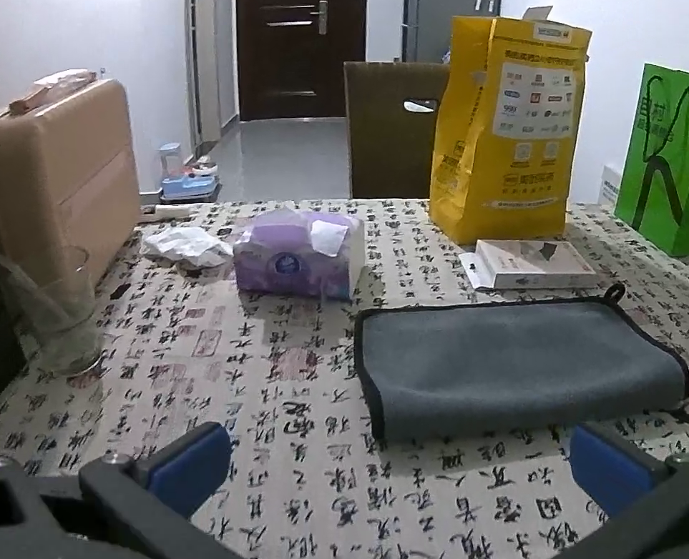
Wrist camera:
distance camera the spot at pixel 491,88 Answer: 61.5 centimetres, roughly.
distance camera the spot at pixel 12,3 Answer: 231.7 centimetres, roughly.
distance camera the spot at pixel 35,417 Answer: 42.2 centimetres, roughly.
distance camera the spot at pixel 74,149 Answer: 53.6 centimetres, roughly.
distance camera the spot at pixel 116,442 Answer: 40.2 centimetres, roughly.
